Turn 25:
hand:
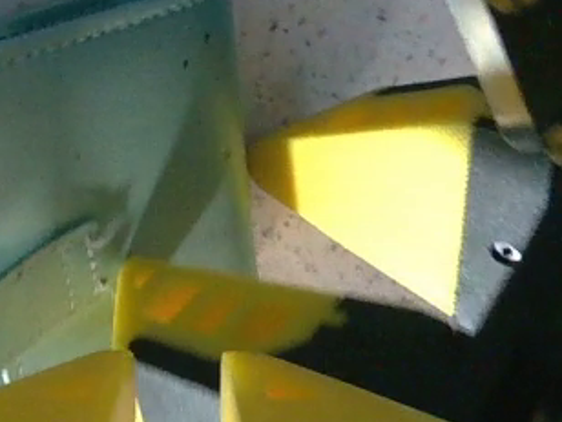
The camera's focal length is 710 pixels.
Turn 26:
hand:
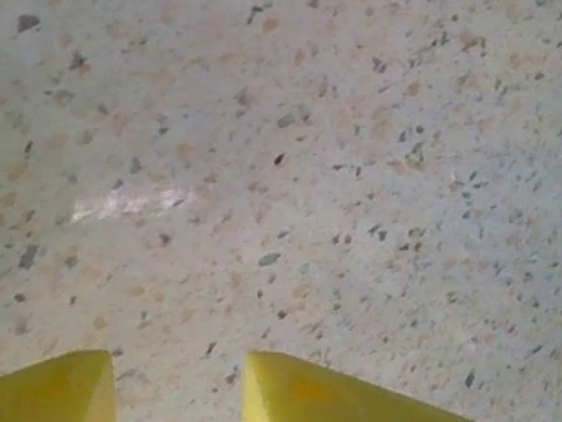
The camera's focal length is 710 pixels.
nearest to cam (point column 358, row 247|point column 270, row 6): Point column 270, row 6
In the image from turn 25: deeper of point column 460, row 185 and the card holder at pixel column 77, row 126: Point column 460, row 185
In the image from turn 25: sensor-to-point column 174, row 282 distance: 13.9 cm
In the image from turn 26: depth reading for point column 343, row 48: 12.5 cm
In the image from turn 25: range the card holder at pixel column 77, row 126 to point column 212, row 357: 5.1 cm
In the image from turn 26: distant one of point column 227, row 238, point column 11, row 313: Point column 227, row 238
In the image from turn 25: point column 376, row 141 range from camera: 16.6 cm
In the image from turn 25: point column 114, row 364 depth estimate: 8.4 cm
